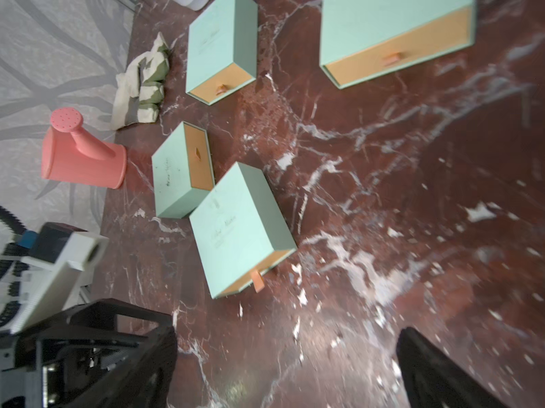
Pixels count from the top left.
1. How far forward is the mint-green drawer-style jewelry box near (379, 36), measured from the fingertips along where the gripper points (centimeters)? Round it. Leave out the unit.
12
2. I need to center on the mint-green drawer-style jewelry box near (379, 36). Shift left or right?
right
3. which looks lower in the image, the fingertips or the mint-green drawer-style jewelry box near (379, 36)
the fingertips
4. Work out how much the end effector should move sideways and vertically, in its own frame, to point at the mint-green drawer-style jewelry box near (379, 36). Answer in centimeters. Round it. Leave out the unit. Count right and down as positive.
6, -11
